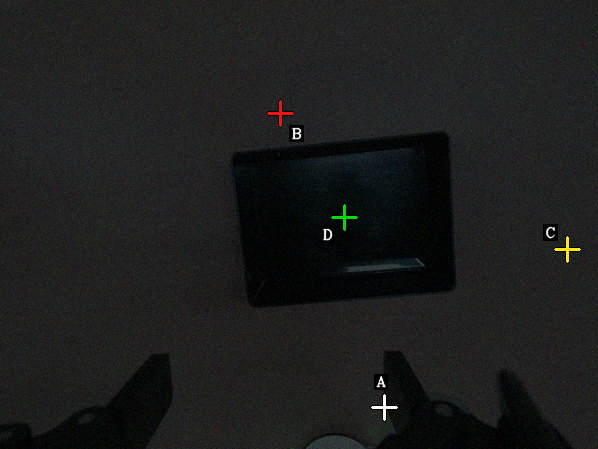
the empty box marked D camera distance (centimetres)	63.9
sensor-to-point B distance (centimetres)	61.7
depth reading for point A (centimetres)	69.1
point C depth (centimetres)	62.4
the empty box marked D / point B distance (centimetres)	21.0
